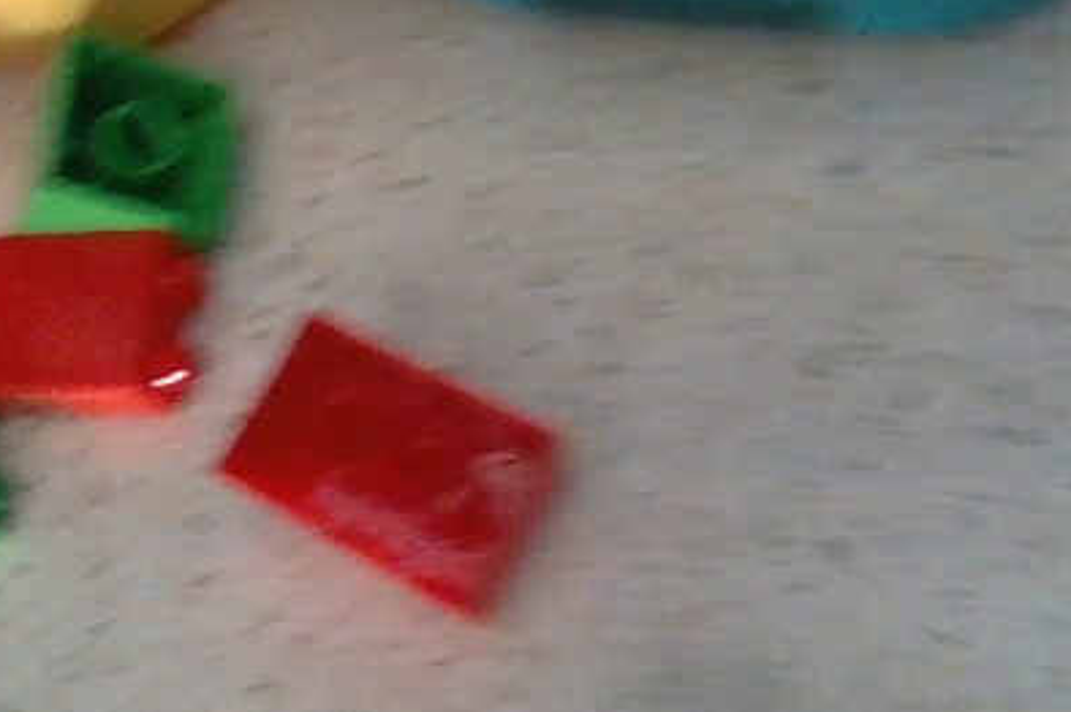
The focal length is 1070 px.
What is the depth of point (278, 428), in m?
0.171
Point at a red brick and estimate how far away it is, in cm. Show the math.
Location: (390, 463)
Opposite edges: (348, 554), (446, 378)
Span in pixels = √((446 - 348)² + (554 - 378)²) = 201 px
True span ≈ 3.1 cm
Depth = focal length · true span / span in pixels = 1070 · 3.1 / 201 = 16.5 cm
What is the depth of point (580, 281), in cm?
19.1
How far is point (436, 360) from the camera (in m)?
0.192
